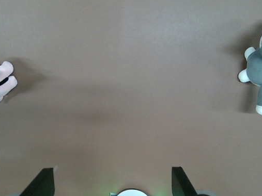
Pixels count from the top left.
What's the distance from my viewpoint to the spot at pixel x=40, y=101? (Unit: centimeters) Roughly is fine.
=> 70 cm
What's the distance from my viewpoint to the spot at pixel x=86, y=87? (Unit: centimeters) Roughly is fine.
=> 69 cm
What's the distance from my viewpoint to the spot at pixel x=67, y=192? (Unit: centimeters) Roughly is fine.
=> 78 cm
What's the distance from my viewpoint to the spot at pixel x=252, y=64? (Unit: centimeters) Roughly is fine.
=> 60 cm
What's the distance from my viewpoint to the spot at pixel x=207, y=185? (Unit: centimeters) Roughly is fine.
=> 76 cm
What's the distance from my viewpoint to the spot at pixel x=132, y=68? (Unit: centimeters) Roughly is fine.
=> 67 cm
